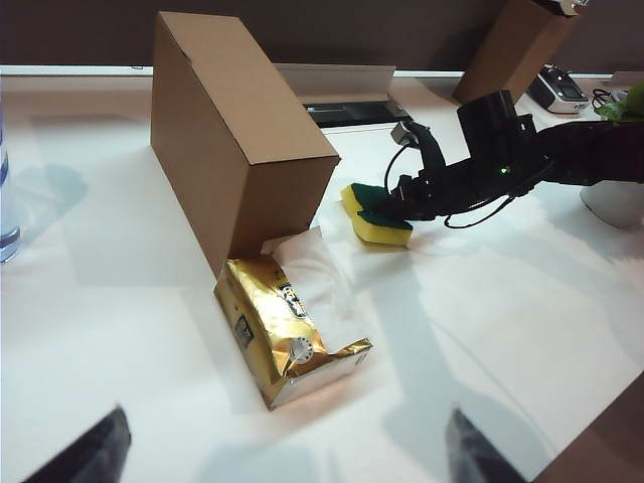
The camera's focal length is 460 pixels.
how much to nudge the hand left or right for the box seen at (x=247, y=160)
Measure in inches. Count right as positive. -2.4
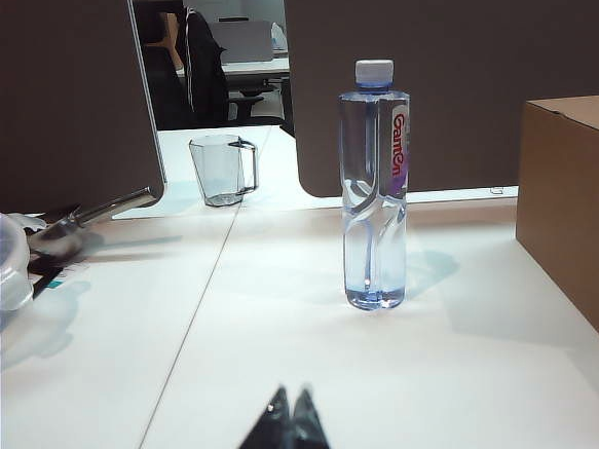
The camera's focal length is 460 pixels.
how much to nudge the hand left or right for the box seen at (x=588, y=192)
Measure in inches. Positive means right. 8.9
